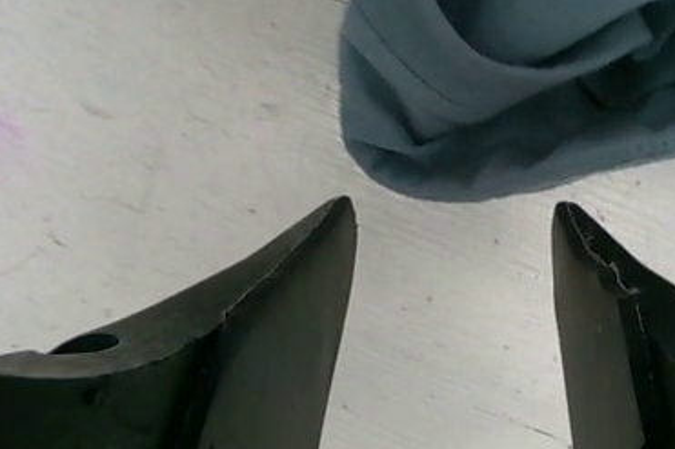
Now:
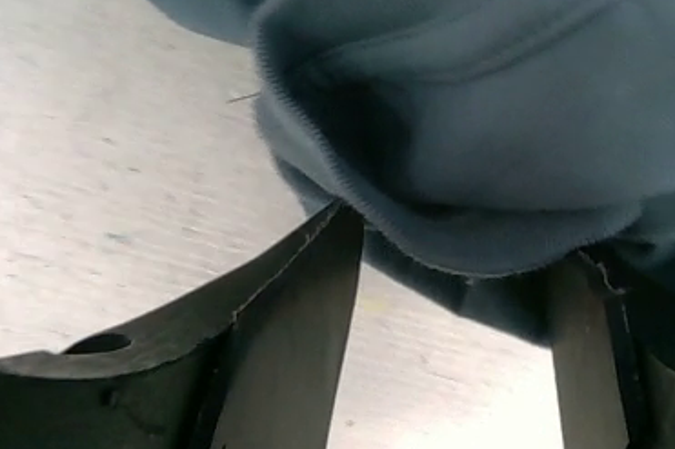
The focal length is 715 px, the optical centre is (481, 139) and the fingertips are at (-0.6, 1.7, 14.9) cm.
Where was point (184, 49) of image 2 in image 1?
out of view
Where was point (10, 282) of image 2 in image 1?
[182, 140]
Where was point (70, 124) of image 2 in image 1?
[248, 10]
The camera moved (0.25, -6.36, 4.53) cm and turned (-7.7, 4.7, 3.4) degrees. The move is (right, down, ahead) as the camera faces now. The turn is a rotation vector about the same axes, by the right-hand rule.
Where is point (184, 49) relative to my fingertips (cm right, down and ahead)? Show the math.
In image 1: out of view, so can't triangulate
Depth by eye ~ 16.6 cm
Right of the camera = (x - centre x) * depth / focal length = (184 - 481) * 16.6 / 715 = -6.9 cm
Down from the camera = (y - centre y) * depth / focal length = (49 - 139) * 16.6 / 715 = -2.1 cm
Offset = (right, down, depth) - fingertips = (-6.9, -2.1, 16.6) - (-0.6, 1.7, 14.9) = (-6.3, -3.8, 1.7) cm
Would closing now pinch that exact spot? no
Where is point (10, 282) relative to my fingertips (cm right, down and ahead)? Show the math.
In image 1: (182, 140)
Lens distortion: small
With the camera's turn undone = (182, 140) rotated by (7.7, -4.7, -3.4) degrees = (106, 62)
Parallax in y = 62 - 282 = -220 px
Pixels from centre = 62 - 139 = -77 px
Depth = (focal length * move down - pixels from centre * move ahead) / parallax = (715 * (-6.36) - (-77) * 4.53) / (-220) = (-4547.4 - (-348.81)) / (-220) = -4198.59 / (-220) = 19.1 cm
Right of the camera ~ -12.8 cm
Down from the camera ~ 3.9 cm
Offset = (right, down, depth) - fingertips = (-12.8, 3.9, 19.1) - (-0.6, 1.7, 14.9) = (-12.2, 2.2, 4.2) cm
Would closing now pinch that exact spot? no
